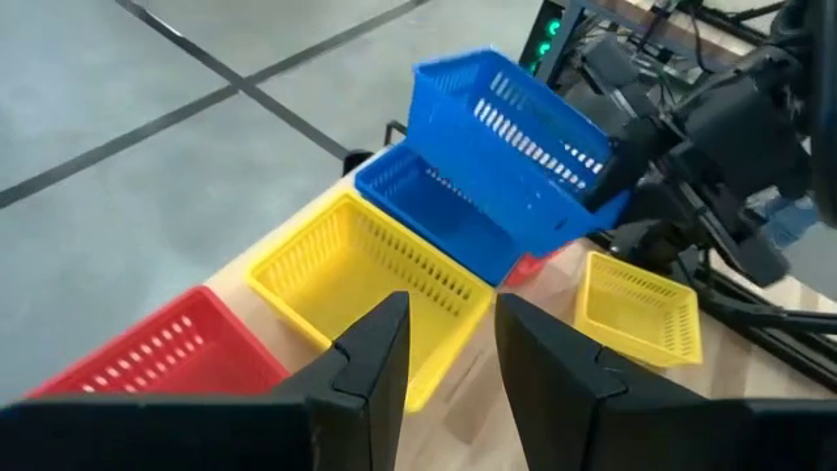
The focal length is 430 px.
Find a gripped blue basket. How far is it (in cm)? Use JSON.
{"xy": [542, 151], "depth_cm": 39.5}
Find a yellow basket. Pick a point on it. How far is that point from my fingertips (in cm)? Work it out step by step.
Where the fingertips would meet: at (460, 313), depth: about 11.0 cm
Yellow basket: at (637, 313), depth: about 60.0 cm
Ahead = object depth - fingertip depth = 60.0 - 11.0 = 49.0 cm
Right of the fingertips: about 29.8 cm
Down from the fingertips: about 8.6 cm
Total distance = sqrt(ahead^2 + right^2 + down^2) = sqrt(49.0^2 + 29.8^2 + 8.6^2) = 58.0 cm
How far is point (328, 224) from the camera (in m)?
0.406
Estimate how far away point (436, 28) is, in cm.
262.7
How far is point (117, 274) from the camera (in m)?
1.331
